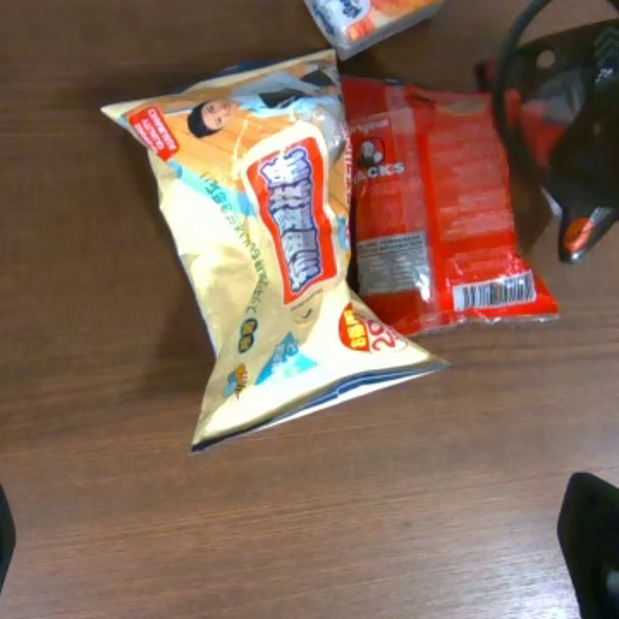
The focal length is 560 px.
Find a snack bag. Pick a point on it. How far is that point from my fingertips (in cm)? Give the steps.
Where the fingertips would meet: at (285, 508), depth ≈ 9.5 cm
Snack bag: at (245, 140), depth ≈ 28.5 cm
Forward = object depth − fingertip depth = 28.5 − 9.5 = 19.0 cm
Right of the fingertips ≈ -2.2 cm
Down from the fingertips ≈ -12.1 cm
Distance = √(forward² + right² + down²) = √(19.0² + (-2.2)² + (-12.1)²) = 22.6 cm
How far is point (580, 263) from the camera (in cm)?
35.6
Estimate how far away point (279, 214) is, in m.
0.290
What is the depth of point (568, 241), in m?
0.326
